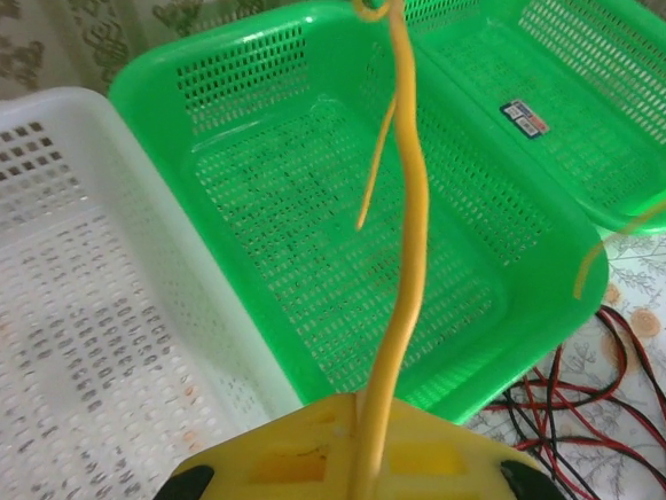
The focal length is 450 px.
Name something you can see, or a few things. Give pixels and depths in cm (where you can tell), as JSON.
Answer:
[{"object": "perforated green plastic basket", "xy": [241, 84], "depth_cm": 44.0}, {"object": "thin yellow wire", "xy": [414, 239]}]

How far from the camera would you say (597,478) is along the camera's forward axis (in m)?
0.336

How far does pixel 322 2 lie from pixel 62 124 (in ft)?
0.836

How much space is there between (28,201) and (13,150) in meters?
0.047

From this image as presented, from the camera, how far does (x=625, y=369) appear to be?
0.373 meters

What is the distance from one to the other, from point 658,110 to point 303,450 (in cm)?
58.4

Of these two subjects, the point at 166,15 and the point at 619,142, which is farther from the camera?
the point at 619,142

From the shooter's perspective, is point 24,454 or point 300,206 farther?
point 300,206

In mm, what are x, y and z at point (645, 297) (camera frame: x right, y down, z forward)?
(300, 46, 414)

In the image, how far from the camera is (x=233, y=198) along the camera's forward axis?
1.398ft

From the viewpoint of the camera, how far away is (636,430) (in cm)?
35.6

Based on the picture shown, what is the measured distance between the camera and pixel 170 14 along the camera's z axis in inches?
16.11

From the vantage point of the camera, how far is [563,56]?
0.544m

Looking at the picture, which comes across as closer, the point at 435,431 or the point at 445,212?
the point at 435,431

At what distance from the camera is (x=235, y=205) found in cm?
42.3

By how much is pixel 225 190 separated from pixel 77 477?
0.837ft

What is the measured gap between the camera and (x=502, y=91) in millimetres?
524

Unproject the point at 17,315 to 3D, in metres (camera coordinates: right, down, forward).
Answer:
(-0.250, 0.052, 0.359)
